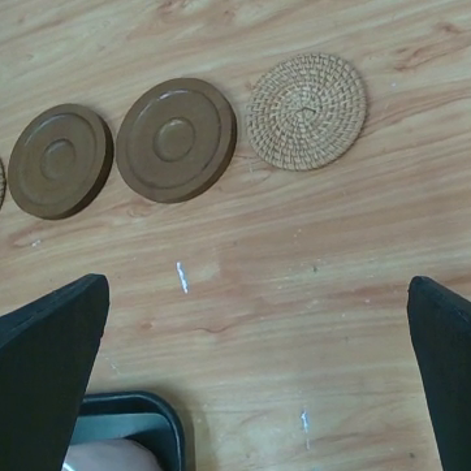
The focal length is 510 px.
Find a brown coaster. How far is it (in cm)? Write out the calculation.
Pixel: (178, 134)
Edge pixels: (130, 186), (221, 95)
Size in the image = √((221 - 130)² + (186 - 95)²) = 129 px
Actual size ≈ 10.7 cm
Distance = focal length × actual size / size in the image = 510 × 10.7 / 129 = 42.3 cm
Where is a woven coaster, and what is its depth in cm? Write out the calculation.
Pixel: (309, 106)
Edge pixels: (249, 111), (366, 111)
Size in the image = 366 - 249 = 117 px
Actual size ≈ 9.4 cm
Distance = focal length × actual size / size in the image = 510 × 9.4 / 117 = 41.0 cm
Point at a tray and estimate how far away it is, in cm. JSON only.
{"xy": [138, 415], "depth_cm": 37.9}
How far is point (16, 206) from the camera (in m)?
0.474
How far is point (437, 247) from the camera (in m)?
0.339
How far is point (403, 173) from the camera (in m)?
0.360
